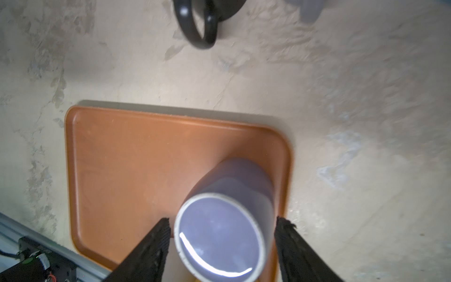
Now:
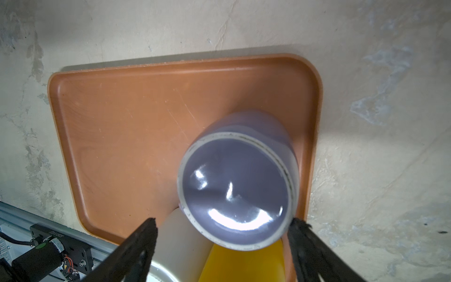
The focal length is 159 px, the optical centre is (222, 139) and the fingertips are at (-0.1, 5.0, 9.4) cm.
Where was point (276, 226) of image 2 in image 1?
[247, 276]
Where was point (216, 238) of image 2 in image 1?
[202, 276]
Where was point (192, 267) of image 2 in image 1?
out of view
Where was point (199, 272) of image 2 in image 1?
out of view
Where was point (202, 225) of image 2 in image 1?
[191, 263]
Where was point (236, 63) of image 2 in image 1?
[228, 124]
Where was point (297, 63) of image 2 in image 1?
[275, 133]
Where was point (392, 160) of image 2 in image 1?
[350, 219]
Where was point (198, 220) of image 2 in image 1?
[187, 261]
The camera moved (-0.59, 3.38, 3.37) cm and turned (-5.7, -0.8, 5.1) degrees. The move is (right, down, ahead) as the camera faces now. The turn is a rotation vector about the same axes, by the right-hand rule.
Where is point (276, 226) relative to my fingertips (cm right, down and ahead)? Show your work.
Match in image 1: (247, 276)
Lens distortion: small, but non-square pixels can throw off triangulation
Depth by eye: about 9.1 cm
Right of the camera: about 3.1 cm
Down from the camera: about 4.7 cm
From the fingertips = (right, down, depth) - fingertips = (3.1, 4.7, 9.1) - (-0.1, 5.0, 9.4) = (3.2, -0.3, -0.3) cm
Would closing now pinch that exact spot? maybe
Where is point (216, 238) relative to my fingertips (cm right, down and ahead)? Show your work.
Match in image 1: (202, 276)
Lens distortion: small, but non-square pixels can throw off triangulation
Depth by eye: about 10.1 cm
Right of the camera: about -0.4 cm
Down from the camera: about 5.9 cm
From the fingertips = (right, down, depth) - fingertips = (-0.4, 5.9, 10.1) - (-0.1, 5.0, 9.4) = (-0.3, 0.9, 0.7) cm
Would closing now pinch that exact spot? maybe
